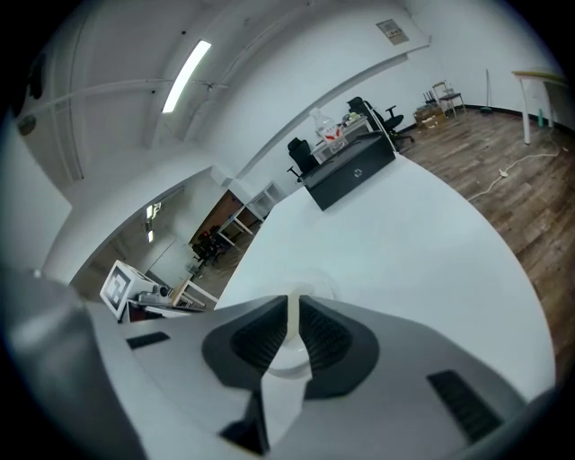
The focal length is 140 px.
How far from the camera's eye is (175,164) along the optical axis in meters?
2.141

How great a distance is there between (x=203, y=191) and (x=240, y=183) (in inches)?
55.84

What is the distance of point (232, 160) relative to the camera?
116.31 inches

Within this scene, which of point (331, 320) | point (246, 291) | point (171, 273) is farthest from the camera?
point (171, 273)

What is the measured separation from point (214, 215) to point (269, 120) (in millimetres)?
3446

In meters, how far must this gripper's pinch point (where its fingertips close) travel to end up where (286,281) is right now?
0.137

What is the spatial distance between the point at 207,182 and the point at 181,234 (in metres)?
3.590

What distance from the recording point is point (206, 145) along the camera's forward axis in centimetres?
272.5

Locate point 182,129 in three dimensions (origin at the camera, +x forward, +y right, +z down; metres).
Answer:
(2.142, -2.511, -2.234)

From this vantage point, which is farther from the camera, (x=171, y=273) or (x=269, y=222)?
(x=171, y=273)

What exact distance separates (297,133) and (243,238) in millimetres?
3072

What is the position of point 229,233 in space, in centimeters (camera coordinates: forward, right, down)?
(478.8, -240.2, 17.9)

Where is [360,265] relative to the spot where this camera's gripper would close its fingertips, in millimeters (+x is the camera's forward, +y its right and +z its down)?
(57, 94, -5)

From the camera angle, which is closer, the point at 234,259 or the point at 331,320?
the point at 331,320

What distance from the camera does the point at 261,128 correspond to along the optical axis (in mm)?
2402

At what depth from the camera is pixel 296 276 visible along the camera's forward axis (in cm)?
23.0

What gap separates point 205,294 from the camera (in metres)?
1.605

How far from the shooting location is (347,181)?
0.960ft

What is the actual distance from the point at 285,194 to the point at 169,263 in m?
5.507

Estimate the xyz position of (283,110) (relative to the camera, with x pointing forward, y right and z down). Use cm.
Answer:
(211.4, -19.8, -225.2)

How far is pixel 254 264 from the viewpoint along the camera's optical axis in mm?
380

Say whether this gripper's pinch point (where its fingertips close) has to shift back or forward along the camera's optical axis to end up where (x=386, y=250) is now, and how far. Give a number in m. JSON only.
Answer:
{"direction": "forward", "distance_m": 0.045}

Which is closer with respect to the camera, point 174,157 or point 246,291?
point 246,291

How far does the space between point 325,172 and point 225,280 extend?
9.942 feet

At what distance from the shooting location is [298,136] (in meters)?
2.481

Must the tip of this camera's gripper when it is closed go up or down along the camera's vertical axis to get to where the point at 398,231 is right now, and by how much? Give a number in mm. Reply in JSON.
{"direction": "up", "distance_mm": 49}

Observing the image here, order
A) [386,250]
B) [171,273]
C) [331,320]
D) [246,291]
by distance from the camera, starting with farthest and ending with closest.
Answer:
[171,273], [246,291], [386,250], [331,320]
